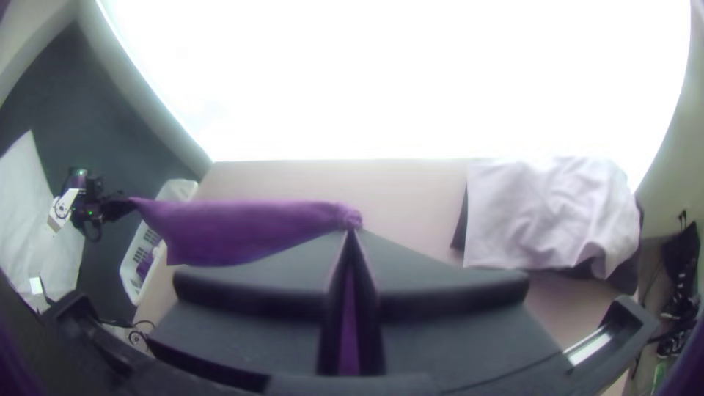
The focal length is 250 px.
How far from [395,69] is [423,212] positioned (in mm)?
302

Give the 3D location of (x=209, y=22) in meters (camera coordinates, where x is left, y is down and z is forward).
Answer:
(0.396, -0.404, 0.527)

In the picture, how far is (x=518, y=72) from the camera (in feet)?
1.309

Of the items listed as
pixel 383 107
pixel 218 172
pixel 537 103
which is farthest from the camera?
pixel 218 172

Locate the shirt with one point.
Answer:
(235,228)

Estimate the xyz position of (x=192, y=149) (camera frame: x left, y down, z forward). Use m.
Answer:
(0.901, -0.103, 1.211)

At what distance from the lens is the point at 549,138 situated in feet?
1.343

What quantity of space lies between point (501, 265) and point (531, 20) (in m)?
0.416

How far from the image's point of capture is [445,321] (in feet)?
0.130

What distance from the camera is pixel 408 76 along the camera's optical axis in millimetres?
509

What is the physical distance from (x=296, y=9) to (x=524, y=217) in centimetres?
56.7

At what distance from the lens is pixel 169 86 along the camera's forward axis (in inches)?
32.51

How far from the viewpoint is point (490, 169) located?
335mm

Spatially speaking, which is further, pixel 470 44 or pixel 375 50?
pixel 375 50

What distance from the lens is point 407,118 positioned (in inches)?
23.63

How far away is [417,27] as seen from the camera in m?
0.415

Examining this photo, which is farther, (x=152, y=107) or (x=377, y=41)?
(x=152, y=107)

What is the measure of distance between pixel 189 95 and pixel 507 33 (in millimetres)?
1054
